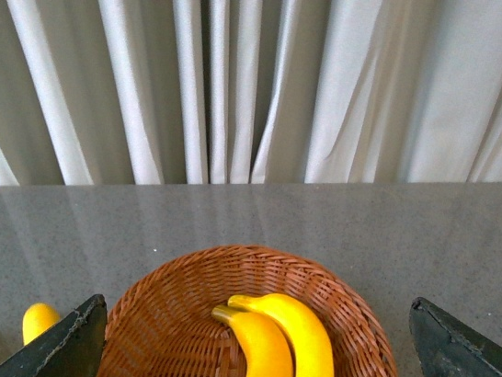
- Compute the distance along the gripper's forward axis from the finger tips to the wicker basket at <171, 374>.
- About 14.2cm, forward only.
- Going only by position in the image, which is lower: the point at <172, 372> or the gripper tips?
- The point at <172, 372> is lower in the image.
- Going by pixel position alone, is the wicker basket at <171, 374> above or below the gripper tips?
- The wicker basket at <171, 374> appears below the gripper tips in the photo.
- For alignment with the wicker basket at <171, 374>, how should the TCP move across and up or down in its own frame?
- Shift 6.0cm left and 21.4cm down.
